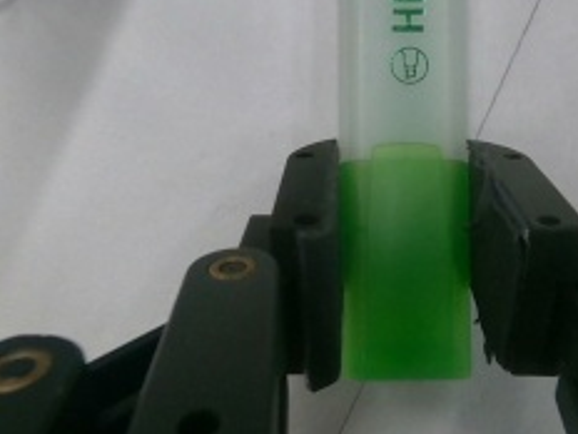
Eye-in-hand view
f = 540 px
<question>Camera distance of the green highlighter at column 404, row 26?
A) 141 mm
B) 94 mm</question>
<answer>B</answer>
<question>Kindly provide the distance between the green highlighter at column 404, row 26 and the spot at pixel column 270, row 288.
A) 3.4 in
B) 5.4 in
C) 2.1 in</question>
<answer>C</answer>
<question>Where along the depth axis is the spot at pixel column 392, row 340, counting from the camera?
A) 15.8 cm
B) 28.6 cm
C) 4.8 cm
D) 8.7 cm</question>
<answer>D</answer>
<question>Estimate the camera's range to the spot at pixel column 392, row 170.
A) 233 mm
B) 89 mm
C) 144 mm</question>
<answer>B</answer>
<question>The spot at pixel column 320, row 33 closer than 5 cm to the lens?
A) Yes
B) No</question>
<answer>B</answer>
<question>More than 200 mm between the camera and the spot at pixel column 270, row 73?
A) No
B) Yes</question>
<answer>A</answer>
